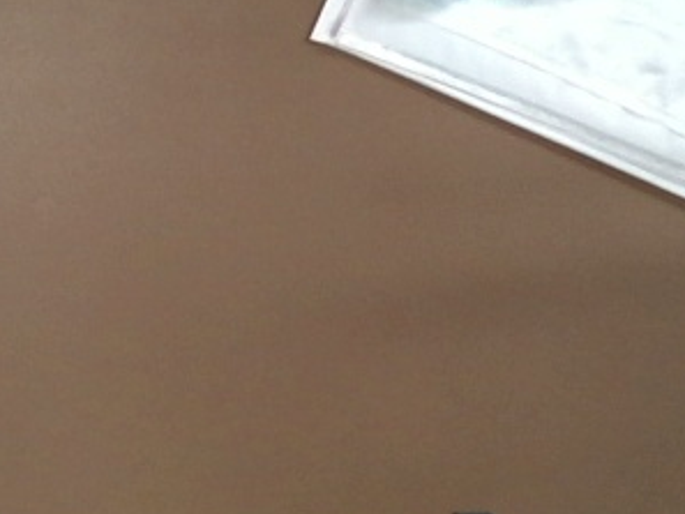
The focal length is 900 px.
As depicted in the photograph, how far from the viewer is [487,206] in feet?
2.060

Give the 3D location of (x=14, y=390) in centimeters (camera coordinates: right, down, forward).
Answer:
(-23.2, 9.5, 61.7)

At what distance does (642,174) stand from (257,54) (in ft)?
0.898

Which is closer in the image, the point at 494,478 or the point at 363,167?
the point at 363,167

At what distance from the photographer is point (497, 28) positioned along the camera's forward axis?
1.986 ft

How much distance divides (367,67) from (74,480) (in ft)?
1.172

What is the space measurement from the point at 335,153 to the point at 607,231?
196mm

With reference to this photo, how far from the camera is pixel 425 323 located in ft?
2.090

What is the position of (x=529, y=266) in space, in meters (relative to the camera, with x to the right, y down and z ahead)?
(0.127, 0.006, 0.637)

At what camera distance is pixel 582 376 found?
65.4 centimetres

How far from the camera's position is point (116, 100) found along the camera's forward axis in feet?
1.943

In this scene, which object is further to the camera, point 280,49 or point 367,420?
point 367,420

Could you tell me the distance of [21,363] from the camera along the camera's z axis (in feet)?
2.016

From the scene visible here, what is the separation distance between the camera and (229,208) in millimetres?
611

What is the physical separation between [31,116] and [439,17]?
28.4cm

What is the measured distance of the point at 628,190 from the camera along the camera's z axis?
0.635 meters

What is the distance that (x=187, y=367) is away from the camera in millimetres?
626

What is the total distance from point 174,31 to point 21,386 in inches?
10.66

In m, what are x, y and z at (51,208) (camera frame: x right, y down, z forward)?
(-0.201, -0.033, 0.599)
